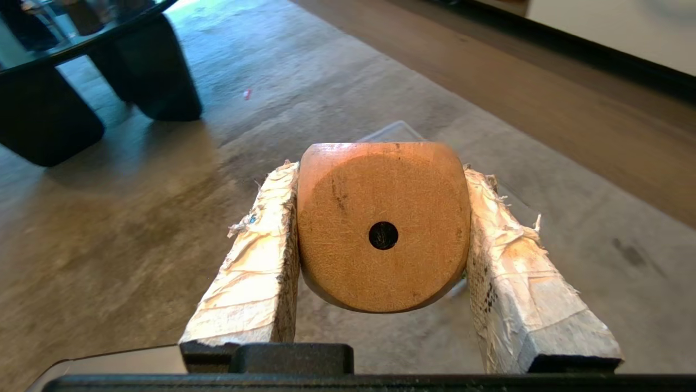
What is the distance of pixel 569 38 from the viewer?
123.3 centimetres

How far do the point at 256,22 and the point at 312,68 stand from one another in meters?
0.551

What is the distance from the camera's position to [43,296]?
2.763 ft

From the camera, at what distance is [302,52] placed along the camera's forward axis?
1.417 meters

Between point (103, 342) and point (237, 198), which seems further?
point (237, 198)

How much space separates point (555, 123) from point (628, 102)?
0.793 ft

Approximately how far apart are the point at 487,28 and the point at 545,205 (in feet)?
2.910

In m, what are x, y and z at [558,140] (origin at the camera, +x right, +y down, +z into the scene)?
(0.578, -0.157, 0.959)

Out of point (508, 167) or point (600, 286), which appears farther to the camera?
point (508, 167)

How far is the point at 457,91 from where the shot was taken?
1145 millimetres

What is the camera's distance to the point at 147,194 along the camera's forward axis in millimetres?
1016

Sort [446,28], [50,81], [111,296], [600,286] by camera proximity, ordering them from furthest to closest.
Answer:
[446,28]
[50,81]
[111,296]
[600,286]

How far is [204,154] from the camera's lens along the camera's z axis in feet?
3.595

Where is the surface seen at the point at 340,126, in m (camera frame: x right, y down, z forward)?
(-0.027, -0.225, 1.099)

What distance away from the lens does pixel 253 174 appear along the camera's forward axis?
1.014m

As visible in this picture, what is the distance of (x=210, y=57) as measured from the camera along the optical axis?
148.3 cm

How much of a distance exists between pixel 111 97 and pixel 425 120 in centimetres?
123.2

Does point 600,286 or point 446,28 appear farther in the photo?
point 446,28

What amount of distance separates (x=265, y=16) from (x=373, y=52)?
66.9cm

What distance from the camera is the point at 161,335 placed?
0.747 metres

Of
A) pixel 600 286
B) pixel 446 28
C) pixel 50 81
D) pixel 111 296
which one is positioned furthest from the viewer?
pixel 446 28

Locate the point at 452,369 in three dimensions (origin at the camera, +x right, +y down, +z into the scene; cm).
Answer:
(18.9, 31.6, 63.8)

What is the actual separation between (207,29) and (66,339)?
4.716 feet
